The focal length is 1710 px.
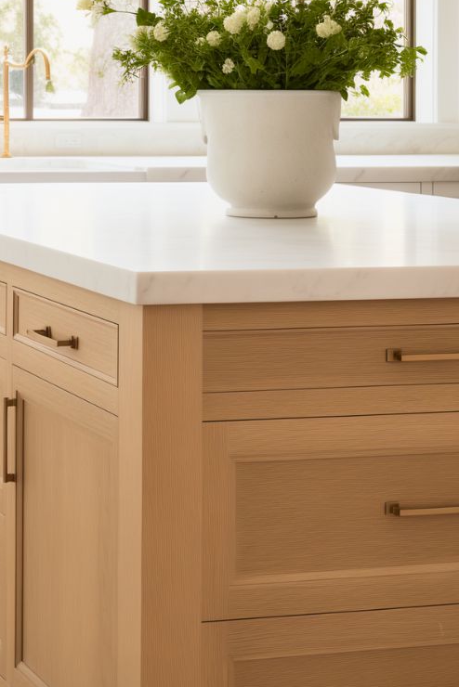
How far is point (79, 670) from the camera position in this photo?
246cm

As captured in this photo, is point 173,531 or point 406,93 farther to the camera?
point 406,93

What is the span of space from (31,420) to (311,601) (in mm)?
583

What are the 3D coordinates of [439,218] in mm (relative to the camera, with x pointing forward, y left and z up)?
(3090, -376, 224)

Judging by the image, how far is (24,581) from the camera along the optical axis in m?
2.71

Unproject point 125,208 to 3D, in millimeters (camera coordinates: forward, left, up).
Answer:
(3238, 196, 256)

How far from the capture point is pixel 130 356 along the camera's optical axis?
2195 mm

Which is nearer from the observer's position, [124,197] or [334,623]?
[334,623]

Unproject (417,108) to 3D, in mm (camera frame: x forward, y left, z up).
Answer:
(6423, -704, 882)

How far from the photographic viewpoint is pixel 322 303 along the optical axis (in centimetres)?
227

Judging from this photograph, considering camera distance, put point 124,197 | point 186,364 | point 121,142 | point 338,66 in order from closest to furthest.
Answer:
point 186,364 → point 338,66 → point 124,197 → point 121,142

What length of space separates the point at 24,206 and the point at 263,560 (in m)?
1.18

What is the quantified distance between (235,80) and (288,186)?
8.2 inches

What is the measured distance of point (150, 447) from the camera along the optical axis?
2.17 m

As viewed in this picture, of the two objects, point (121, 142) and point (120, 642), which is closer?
point (120, 642)

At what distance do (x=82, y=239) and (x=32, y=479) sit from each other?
385 mm

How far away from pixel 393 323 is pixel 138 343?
37 cm

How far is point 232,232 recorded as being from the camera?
2.76 meters

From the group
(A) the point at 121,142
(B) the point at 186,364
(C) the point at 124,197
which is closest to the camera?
(B) the point at 186,364

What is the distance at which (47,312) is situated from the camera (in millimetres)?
2543

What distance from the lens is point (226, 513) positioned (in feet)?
7.37

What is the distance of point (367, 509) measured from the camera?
91.8 inches

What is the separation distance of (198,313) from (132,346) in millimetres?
94
